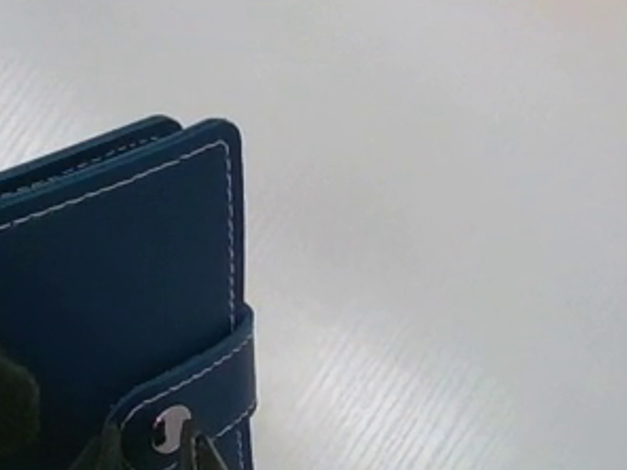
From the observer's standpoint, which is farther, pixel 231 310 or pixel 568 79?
pixel 568 79

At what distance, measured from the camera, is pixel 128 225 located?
5.12 inches

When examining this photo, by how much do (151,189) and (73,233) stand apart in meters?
0.015

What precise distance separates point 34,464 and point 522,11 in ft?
1.214

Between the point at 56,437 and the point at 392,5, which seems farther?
the point at 392,5

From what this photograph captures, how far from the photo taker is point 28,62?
14.68 inches

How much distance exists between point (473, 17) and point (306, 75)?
88 millimetres

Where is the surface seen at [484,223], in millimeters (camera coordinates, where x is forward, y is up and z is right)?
(421, 4, 80)

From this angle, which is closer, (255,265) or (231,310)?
(231,310)

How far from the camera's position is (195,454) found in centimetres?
12.8

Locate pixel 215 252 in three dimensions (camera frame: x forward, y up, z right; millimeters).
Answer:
(145, -3, -17)

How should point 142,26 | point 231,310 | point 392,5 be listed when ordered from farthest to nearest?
point 392,5 → point 142,26 → point 231,310

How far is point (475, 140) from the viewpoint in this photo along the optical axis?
42.5 centimetres

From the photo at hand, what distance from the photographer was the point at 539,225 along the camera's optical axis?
429 mm

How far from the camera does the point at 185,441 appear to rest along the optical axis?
0.142 metres

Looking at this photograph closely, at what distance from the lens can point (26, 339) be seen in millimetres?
123

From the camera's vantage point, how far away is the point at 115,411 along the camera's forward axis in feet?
0.452

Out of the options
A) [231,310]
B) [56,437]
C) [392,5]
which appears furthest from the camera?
[392,5]

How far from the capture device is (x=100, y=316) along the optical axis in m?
0.132

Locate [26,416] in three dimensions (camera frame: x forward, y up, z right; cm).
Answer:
(12.1, -2.8, -4.4)

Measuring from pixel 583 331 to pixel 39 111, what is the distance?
0.281 metres

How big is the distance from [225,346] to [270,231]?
24.1cm

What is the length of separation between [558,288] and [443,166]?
83mm
